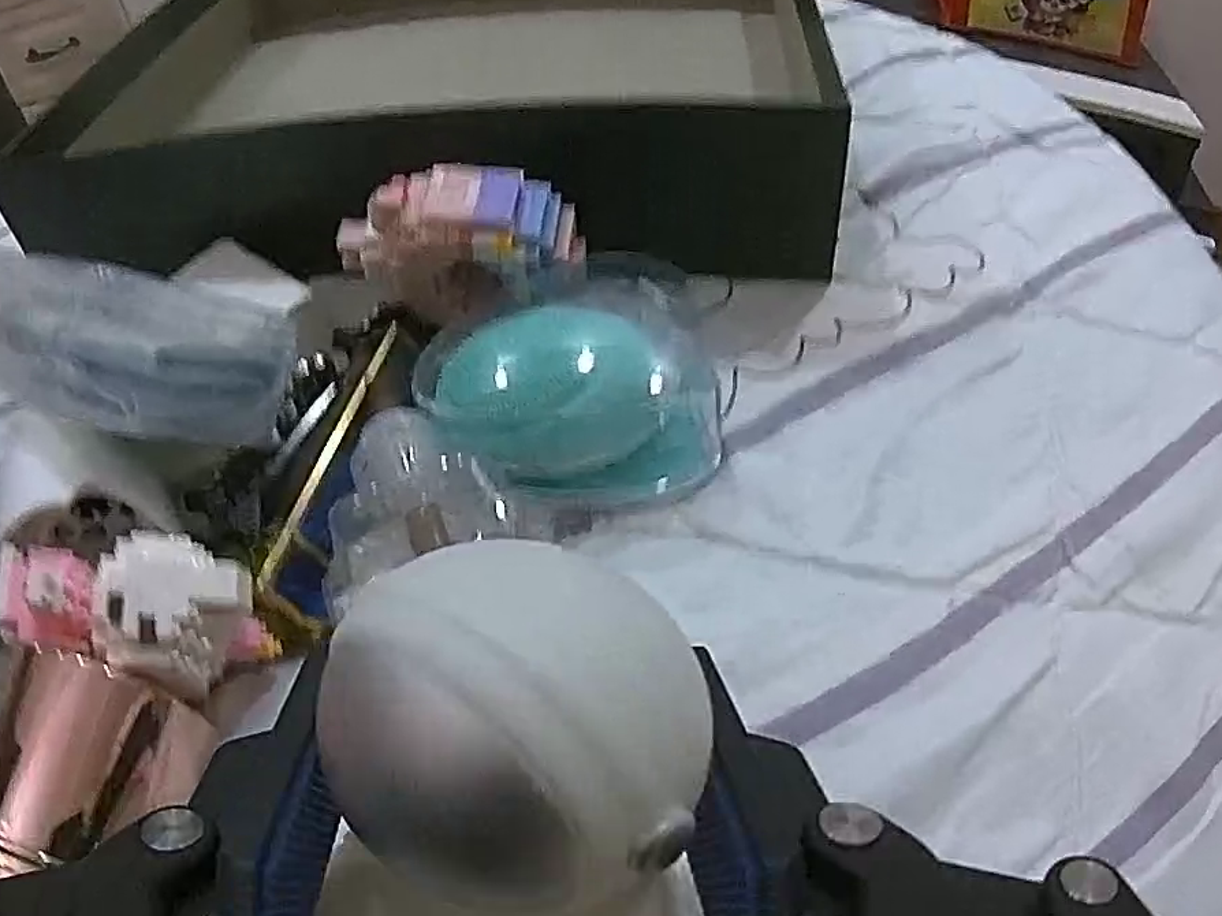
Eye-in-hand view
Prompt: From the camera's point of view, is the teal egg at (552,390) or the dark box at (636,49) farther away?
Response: The dark box

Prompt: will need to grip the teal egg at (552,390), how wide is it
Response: Roughly 4.8 cm

